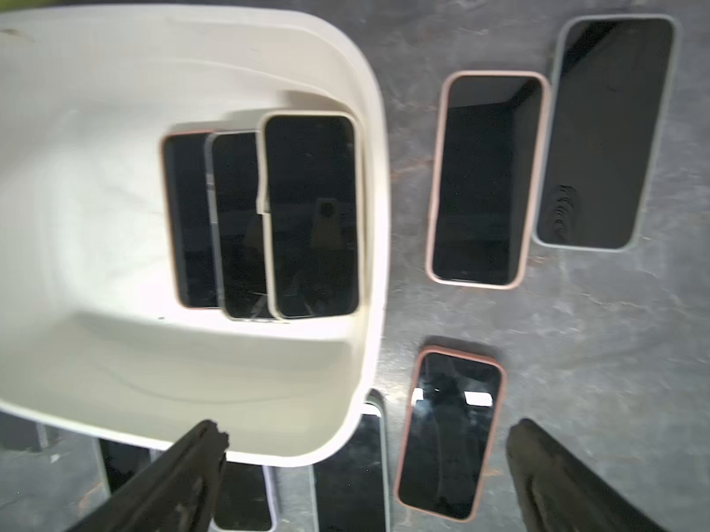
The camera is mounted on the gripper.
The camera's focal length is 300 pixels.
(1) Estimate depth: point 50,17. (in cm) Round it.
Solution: I'd estimate 20 cm.
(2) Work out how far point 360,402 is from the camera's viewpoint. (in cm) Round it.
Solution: Depth: 20 cm.
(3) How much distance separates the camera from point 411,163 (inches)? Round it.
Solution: It's 10 in away.
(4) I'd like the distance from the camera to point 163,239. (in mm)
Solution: Estimated at 296 mm.
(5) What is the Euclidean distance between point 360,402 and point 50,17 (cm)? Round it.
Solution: Just about 31 cm.
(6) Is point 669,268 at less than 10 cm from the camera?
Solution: No
